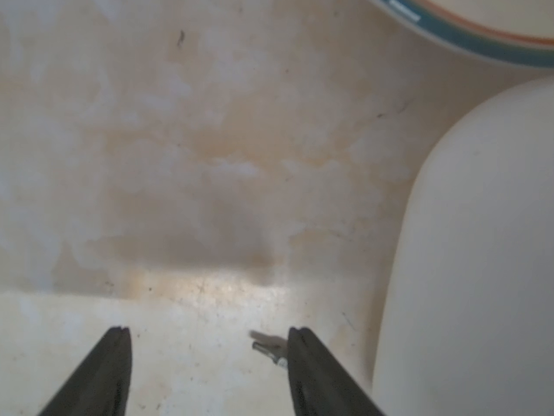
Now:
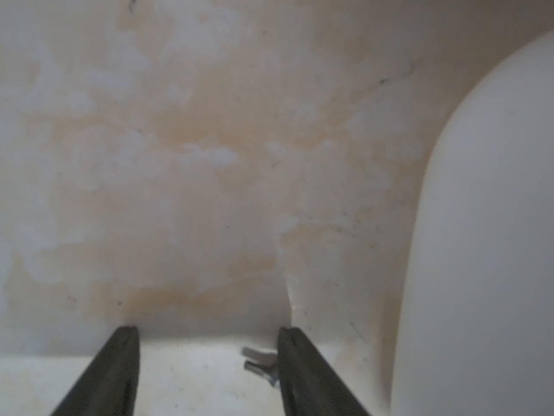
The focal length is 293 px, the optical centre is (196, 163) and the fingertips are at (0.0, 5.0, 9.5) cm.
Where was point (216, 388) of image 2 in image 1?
[226, 364]
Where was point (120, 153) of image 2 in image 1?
[160, 163]
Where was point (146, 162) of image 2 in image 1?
[182, 171]
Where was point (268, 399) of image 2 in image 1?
[270, 375]
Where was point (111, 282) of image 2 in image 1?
[144, 271]
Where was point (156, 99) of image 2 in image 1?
[194, 120]
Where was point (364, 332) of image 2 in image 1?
[353, 321]
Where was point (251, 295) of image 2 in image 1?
[262, 286]
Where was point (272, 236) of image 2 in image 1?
[282, 238]
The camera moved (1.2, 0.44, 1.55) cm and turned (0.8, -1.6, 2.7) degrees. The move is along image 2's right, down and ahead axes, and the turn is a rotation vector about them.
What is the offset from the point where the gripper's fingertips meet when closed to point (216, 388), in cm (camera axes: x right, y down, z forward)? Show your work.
Same point in image 1: (226, 364)
Lens distortion: small
With the camera's turn undone = (226, 364) rotated by (-0.8, 1.6, -2.7) degrees = (244, 369)
Disparity in x = 244 - 216 = 28 px
Pixels from centre = 244 - 196 = 48 px
Depth = (focal length * move right - pixels from centre * move ahead) / disparity = (293 * 1.2 - 48 * 1.55) / 28 = (351.6 - 74.4) / 28 = 277.2 / 28 = 9.9 cm
Right of the camera ~ 0.7 cm
Down from the camera ~ 7.1 cm
Offset = (right, down, depth) - fingertips = (0.7, 7.1, 9.9) - (0.0, 5.0, 9.5) = (0.7, 2.1, 0.4) cm
Would the fingertips close on that exact spot? no
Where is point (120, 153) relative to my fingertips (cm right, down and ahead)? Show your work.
Same point in image 1: (160, 163)
Lens distortion: small
With the camera's turn undone = (160, 163) rotated by (-0.8, 1.6, -2.7) degrees = (168, 169)
Disparity in x = 168 - 120 = 48 px
Pixels from centre = 168 - 196 = -28 px
Depth = (focal length * move right - pixels from centre * move ahead) / disparity = (293 * 1.2 - (-28) * 1.55) / 48 = (351.6 - (-43.4)) / 48 = 395 / 48 = 8.2 cm
Right of the camera = (x - centre x) * depth / focal length = (120 - 196) * 8.2 / 293 = -2.1 cm
Down from the camera = (y - centre y) * depth / focal length = (153 - 163) * 8.2 / 293 = -0.3 cm
Offset = (right, down, depth) - fingertips = (-2.1, -0.3, 8.2) - (0.0, 5.0, 9.5) = (-2.1, -5.3, -1.3) cm
Would the fingertips close on that exact spot? no
